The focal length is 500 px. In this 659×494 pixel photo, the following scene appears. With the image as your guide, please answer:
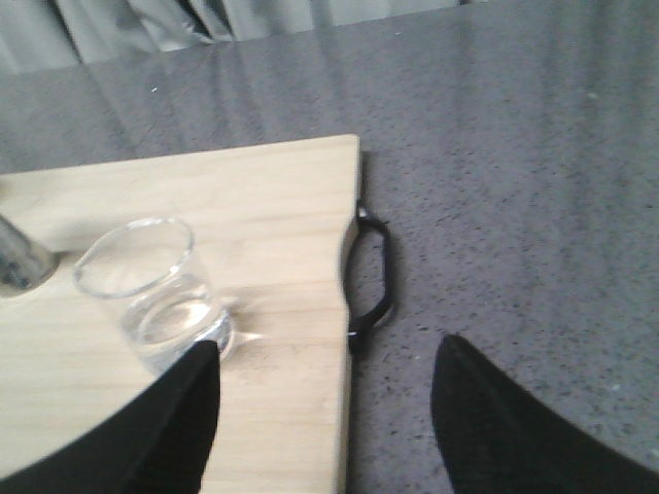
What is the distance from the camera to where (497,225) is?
0.974 feet

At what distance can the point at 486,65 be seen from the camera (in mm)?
472

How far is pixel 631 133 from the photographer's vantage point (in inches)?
13.58

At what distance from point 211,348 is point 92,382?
161mm

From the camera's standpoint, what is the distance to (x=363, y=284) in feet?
0.915

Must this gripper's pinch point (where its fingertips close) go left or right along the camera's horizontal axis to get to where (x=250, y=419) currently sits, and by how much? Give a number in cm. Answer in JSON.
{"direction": "left", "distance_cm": 3.4}

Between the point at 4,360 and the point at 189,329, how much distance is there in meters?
0.122

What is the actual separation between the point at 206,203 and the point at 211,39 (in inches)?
16.73

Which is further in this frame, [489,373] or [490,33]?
[490,33]

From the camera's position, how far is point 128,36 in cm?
69.1

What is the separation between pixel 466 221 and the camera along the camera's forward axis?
0.305m

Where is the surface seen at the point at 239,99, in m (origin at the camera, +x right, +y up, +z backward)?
(-0.097, 0.141, -0.521)

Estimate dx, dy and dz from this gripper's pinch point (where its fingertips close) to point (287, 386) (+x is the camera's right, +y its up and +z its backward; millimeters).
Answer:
(-20, -32, -96)

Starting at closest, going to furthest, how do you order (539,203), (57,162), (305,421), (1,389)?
(305,421)
(1,389)
(539,203)
(57,162)

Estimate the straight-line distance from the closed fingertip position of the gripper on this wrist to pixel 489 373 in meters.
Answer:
0.036

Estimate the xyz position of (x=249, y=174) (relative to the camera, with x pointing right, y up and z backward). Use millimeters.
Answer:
(-59, 44, -359)

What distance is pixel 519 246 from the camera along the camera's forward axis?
0.281 metres

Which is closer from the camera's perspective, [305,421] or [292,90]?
[305,421]

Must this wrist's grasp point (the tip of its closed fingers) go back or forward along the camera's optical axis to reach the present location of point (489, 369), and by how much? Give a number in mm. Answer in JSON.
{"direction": "back", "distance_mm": 20}

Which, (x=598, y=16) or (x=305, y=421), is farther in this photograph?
(x=598, y=16)

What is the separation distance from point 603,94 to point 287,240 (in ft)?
0.914

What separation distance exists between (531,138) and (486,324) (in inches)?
6.97

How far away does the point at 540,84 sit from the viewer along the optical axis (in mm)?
423

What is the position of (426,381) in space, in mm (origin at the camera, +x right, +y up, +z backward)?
(42, -65, -226)

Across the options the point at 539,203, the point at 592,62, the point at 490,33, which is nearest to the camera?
the point at 539,203

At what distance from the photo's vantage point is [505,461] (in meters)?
0.079

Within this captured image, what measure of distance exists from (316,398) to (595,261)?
162mm
